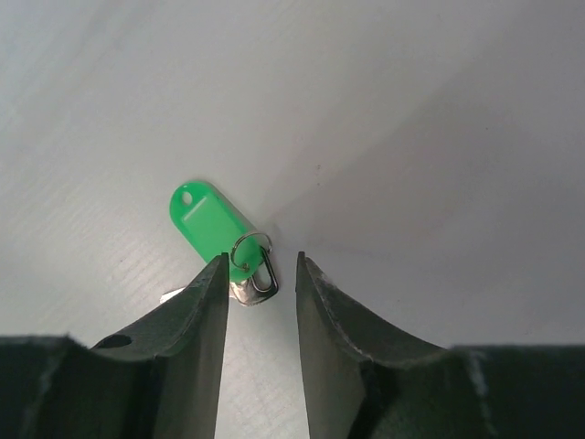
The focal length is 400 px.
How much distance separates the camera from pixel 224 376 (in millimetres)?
169

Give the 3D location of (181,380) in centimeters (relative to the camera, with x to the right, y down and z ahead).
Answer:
(-1.7, 2.5, 6.0)

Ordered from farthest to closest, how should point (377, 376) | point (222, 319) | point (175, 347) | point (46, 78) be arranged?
point (46, 78)
point (222, 319)
point (175, 347)
point (377, 376)

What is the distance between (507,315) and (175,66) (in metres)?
0.169

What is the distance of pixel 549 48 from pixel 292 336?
0.482 feet

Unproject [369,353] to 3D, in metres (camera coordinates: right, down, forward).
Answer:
(0.013, 0.022, 0.066)

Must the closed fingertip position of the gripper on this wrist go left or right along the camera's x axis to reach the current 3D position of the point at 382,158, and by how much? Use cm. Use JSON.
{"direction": "right", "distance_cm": 4.7}

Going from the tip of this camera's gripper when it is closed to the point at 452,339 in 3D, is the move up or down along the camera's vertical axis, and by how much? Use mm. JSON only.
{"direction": "down", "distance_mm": 29}

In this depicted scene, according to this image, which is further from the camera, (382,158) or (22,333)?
(22,333)

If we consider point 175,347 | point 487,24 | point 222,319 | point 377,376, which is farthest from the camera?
point 487,24

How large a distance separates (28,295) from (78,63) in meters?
0.113

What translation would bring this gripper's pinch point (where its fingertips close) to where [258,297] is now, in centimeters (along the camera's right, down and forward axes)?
(-0.3, 1.6, 1.6)

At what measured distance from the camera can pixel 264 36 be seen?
16.5 cm

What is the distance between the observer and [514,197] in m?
0.152

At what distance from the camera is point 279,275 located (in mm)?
165

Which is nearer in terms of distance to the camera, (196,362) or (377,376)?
(377,376)

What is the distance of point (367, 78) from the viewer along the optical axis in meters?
0.159

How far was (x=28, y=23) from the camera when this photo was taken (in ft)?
0.590

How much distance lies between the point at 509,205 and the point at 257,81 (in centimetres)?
11.0

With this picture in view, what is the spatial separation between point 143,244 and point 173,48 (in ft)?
0.288

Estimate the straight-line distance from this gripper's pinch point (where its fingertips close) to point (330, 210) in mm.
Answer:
36

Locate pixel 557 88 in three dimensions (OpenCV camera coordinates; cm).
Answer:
(9.7, -4.8, 15.0)

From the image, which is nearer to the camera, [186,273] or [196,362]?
[196,362]

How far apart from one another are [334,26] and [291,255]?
0.095 m

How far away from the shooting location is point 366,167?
0.523 ft

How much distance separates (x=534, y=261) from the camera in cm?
15.2

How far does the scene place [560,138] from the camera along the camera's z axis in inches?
5.92
